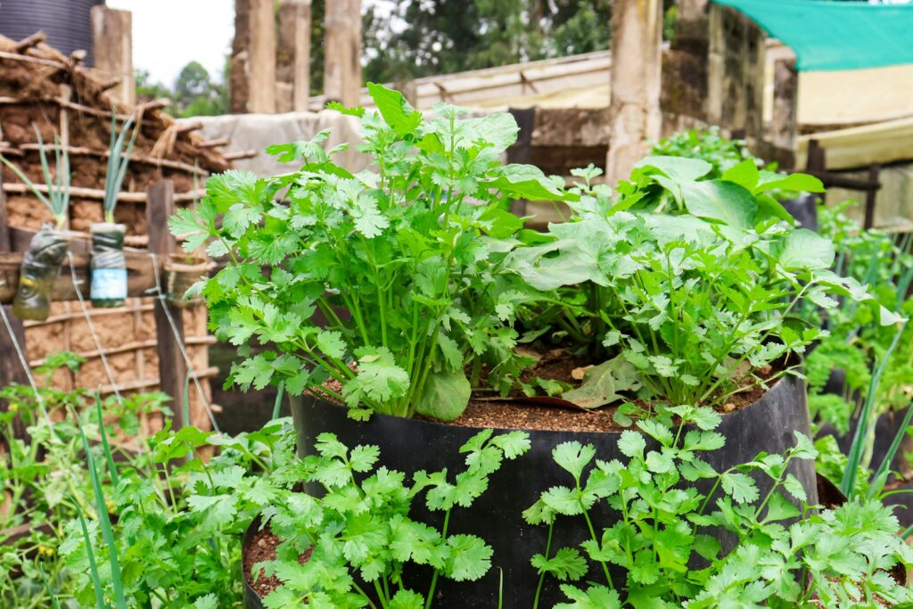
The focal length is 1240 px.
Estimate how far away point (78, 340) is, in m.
4.400
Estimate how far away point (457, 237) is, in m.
1.564
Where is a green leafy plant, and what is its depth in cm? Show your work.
Pixel: (374, 262)
Opposite edges: (210, 314), (571, 196)
Apparent span = √((571 - 210)² + (314 - 196)²) = 380 px
True span ≈ 48.5 cm
Depth = focal length · true span / apparent span = 1240 · 48.5 / 380 = 158.3 cm
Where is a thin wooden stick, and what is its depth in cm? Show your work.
Pixel: (132, 158)
Opposite edges: (21, 145), (207, 173)
Apparent span = √((207 - 21)² + (173 - 145)²) = 188 px
True span ≈ 67.9 cm
Depth = focal length · true span / apparent span = 1240 · 67.9 / 188 = 447.9 cm
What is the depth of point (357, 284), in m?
1.588
